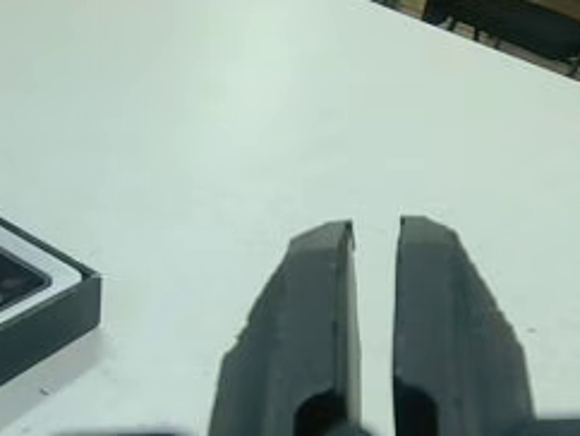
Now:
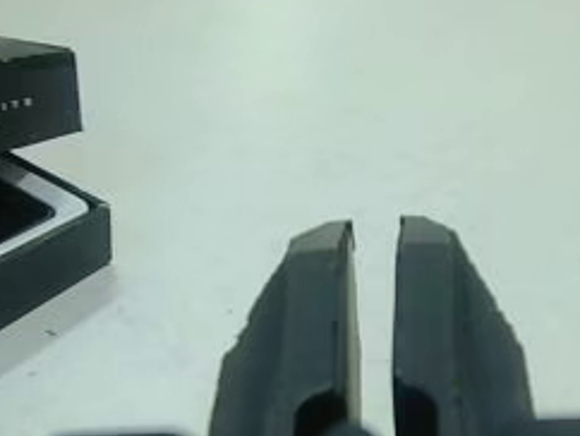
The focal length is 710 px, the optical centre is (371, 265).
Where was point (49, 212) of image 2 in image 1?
[46, 281]
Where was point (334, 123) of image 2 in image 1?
[307, 194]
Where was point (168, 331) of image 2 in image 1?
[150, 392]
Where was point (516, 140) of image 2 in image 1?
[475, 213]
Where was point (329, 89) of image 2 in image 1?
[304, 162]
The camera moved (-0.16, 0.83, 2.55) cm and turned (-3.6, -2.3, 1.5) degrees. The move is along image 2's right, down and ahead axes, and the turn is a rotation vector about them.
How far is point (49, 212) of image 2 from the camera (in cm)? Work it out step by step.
Same point in image 1: (46, 281)
Lens distortion: small
Corrected for the turn = (46, 281) rotated by (3.6, 2.3, -1.5) degrees = (80, 244)
Disparity in y = 244 − 212 = 32 px
Pixels from centre = 244 − 265 = -21 px
Depth = (focal length × move down − pixels from centre × move ahead) / disparity = (710 × 0.83 − (-21) × 2.55) / 32 = (589.3 − (-53.55)) / 32 = 642.85 / 32 = 20.1 cm
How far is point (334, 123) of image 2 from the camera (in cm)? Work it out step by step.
Same point in image 1: (307, 194)
Lens distortion: small
Corrected for the turn = (307, 194) rotated by (3.6, 2.3, -1.5) degrees = (333, 150)
Disparity in y = 150 − 123 = 27 px
Pixels from centre = 150 − 265 = -115 px
Depth = (focal length × move down − pixels from centre × move ahead) / disparity = (710 × 0.83 − (-115) × 2.55) / 27 = (589.3 − (-293.25)) / 27 = 882.55 / 27 = 32.7 cm
